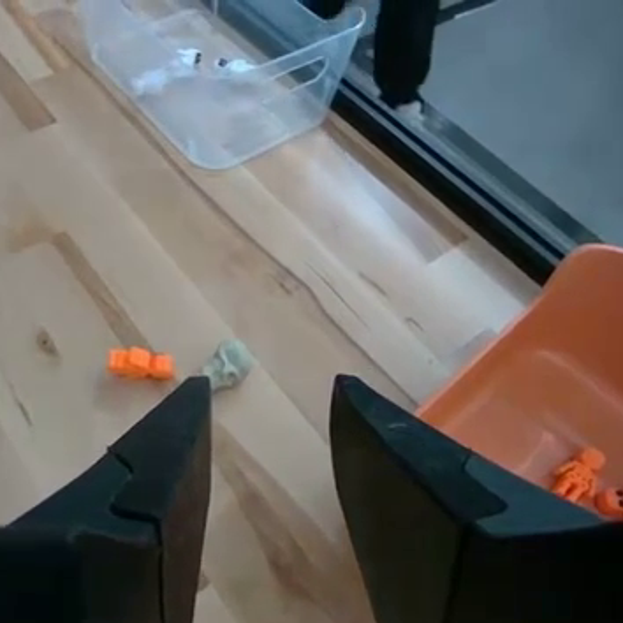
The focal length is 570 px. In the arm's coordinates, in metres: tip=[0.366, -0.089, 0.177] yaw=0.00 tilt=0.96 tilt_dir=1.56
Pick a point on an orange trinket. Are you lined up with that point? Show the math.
Orange trinket: pixel (139, 363)
Going straight down, the gripper lands at: (244, 581)
Error right in the picture ≈ -0.055 m
Error up in the picture ≈ 0.103 m
Picture right, in the arm's axes = (cos(yaw), sin(yaw)) = (cos(0.00), sin(0.00)) = (1.000, 0.000)
Picture up, in the arm's axes = (-sin(yaw), cos(yaw)) = (0.000, 1.000)
Move = error right × picture right + error up × picture up = -0.055 × (1.000, 0.000) + 0.103 × (0.000, 1.000) = (-0.055, 0.103) m
Target = tip + move = (0.366, -0.089) + (-0.055, 0.103) = (0.311, 0.014) m
Length of the move = √((-0.055)² + 0.103²) = 0.117 m
Lined up (within 0.02 m)? 0.117 ≥ 0.02, so no
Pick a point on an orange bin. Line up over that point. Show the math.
Orange bin: pixel (585, 372)
Going straight down, the gripper lands at: (244, 581)
Error right in the picture ≈ 0.195 m
Error up in the picture ≈ 0.110 m
Picture right, in the arm's axes = (cos(yaw), sin(yaw)) = (cos(0.00), sin(0.00)) = (1.000, 0.000)
Picture up, in the arm's axes = (-sin(yaw), cos(yaw)) = (0.000, 1.000)
Move = error right × picture right + error up × picture up = 0.195 × (1.000, 0.000) + 0.110 × (0.000, 1.000) = (0.195, 0.110) m
Target = tip + move = (0.366, -0.089) + (0.195, 0.110) = (0.561, 0.021) m
Length of the move = √(0.195² + 0.110²) = 0.224 m
Lined up already (within 0.02 m)? 0.224 ≥ 0.02, so no
